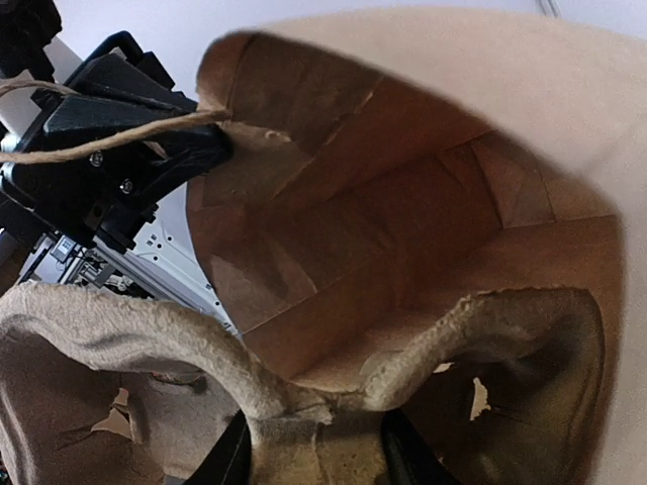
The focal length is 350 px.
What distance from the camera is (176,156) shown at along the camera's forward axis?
0.14 m

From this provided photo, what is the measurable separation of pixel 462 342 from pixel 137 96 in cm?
13.3

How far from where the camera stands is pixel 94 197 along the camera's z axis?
0.16m

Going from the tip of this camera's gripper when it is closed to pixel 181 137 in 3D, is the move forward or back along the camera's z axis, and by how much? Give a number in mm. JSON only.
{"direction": "forward", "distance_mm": 23}

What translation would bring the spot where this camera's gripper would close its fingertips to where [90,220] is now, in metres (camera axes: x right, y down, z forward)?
(-0.118, -0.062, 0.062)

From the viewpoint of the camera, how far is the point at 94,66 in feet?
0.39

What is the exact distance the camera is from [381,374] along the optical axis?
0.07 m

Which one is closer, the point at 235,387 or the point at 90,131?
the point at 235,387

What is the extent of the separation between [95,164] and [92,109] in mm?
33

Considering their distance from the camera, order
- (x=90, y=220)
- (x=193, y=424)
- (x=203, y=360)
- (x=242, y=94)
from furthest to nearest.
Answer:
(x=90, y=220), (x=242, y=94), (x=193, y=424), (x=203, y=360)

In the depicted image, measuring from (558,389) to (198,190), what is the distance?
160 millimetres

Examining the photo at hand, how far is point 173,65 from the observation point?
53.9 centimetres

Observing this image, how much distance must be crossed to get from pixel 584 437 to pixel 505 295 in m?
0.07

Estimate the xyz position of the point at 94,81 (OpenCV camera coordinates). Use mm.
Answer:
(-93, -66, 116)

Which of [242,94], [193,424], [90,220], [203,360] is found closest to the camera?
[203,360]

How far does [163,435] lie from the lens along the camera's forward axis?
0.10m

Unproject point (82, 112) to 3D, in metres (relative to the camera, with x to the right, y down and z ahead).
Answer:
(-0.091, -0.050, 0.110)

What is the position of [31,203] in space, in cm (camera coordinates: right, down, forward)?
(-13.3, -1.7, 12.5)

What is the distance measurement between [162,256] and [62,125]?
385 millimetres

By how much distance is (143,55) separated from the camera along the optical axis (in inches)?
6.29

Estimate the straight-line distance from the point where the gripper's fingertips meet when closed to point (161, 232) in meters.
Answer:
0.44

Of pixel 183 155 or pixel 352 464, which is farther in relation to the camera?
pixel 183 155

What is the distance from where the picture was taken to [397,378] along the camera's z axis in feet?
0.21

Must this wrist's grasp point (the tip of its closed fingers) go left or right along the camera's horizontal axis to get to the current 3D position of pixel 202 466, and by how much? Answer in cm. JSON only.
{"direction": "left", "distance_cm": 2.5}

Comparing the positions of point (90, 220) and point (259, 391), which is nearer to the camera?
point (259, 391)

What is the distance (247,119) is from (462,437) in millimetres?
144

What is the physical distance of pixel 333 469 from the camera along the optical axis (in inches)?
2.63
